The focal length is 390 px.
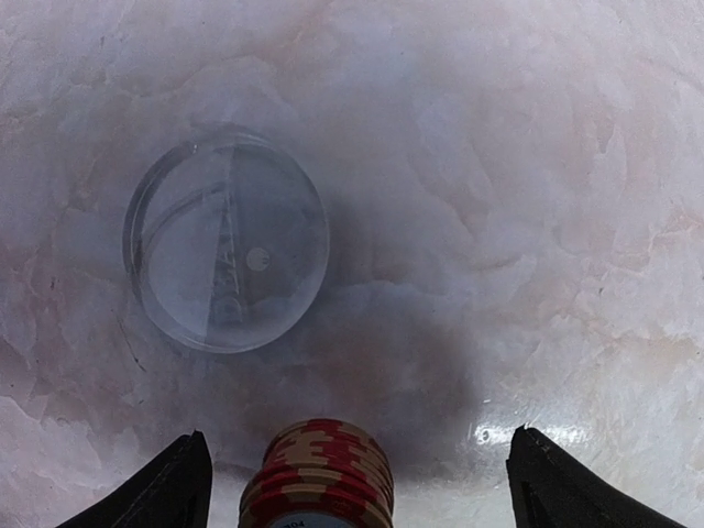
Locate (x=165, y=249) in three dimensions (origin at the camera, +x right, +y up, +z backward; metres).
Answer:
(-0.056, 0.005, -0.107)

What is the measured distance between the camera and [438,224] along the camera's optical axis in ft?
0.361

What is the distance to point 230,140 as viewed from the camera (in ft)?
0.351

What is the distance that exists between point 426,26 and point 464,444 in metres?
0.135

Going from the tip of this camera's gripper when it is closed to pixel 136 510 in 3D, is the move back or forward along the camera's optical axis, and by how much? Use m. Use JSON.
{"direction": "back", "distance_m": 0.036}

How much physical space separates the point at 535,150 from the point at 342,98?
0.203ft

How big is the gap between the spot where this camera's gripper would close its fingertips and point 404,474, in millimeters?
29

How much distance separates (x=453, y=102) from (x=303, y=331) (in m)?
0.082

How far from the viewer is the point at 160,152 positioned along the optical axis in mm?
107

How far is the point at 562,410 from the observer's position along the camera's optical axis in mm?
113

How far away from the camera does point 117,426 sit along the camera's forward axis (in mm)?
110

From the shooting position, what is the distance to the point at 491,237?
0.363ft

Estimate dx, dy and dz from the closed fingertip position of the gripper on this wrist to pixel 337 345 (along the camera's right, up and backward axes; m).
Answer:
(-0.006, 0.027, -0.016)

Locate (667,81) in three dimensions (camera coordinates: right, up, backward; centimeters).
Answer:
(12.9, 7.5, -11.0)

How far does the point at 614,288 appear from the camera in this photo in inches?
4.41

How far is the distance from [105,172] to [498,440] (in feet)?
0.513

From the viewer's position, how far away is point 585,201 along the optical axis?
111mm

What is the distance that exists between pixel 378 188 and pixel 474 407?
73 millimetres

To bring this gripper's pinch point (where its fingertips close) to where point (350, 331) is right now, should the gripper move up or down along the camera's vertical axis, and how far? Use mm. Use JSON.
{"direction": "up", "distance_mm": 31}

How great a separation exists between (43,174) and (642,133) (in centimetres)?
22.0

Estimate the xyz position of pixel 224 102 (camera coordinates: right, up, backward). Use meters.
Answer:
(-0.039, 0.049, -0.108)

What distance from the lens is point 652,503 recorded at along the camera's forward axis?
116 mm
